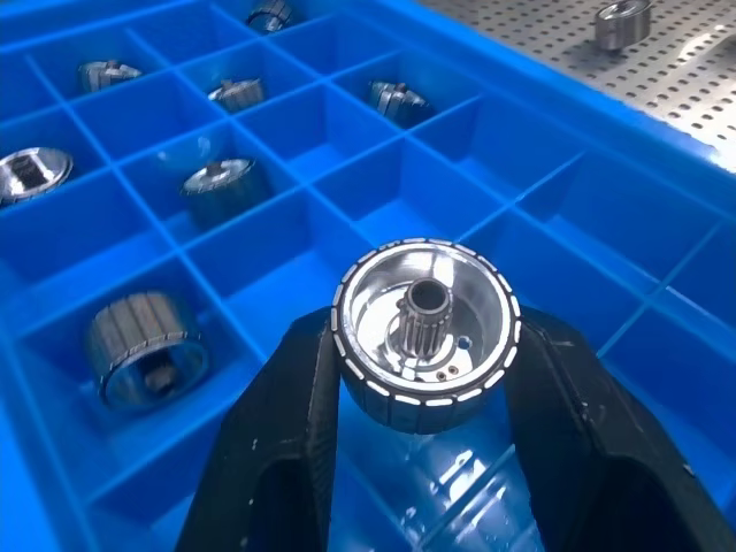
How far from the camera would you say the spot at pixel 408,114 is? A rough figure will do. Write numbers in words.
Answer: twenty-three centimetres
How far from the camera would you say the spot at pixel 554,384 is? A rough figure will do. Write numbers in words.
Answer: seven centimetres
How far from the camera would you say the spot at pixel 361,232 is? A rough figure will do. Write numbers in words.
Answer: sixteen centimetres
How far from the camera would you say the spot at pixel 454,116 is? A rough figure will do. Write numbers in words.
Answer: twenty-one centimetres
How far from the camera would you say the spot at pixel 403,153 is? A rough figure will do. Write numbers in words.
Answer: twenty centimetres
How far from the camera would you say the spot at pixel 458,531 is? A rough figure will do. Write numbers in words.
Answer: thirteen centimetres
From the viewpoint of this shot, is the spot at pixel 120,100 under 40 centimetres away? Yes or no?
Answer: yes
